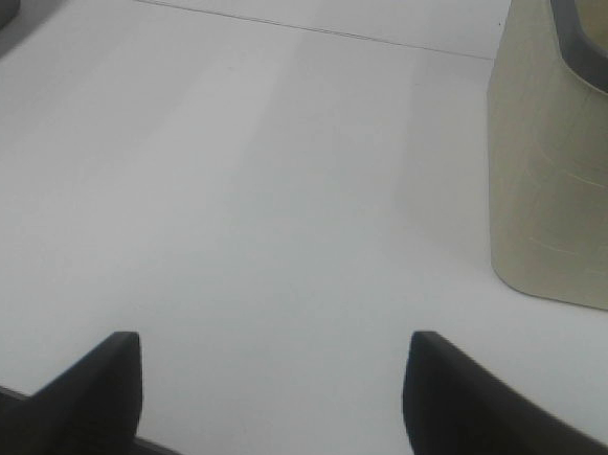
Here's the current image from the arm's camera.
left or right from the fingertips to the beige basket at x=549, y=156: right
jaw tips to the beige basket at x=549, y=156 forward along the approach axis (centimeters): 23.0
